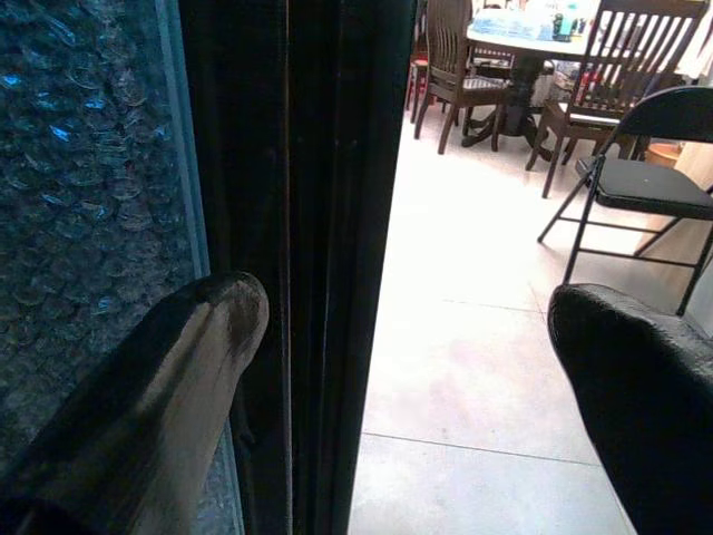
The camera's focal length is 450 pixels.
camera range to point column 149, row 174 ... 11.9 cm
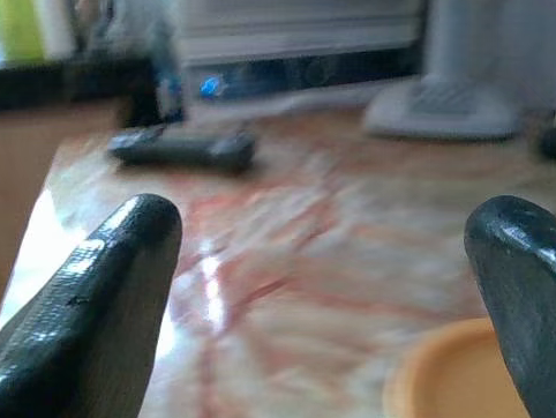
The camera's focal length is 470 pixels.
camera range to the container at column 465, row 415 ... 18.3 cm
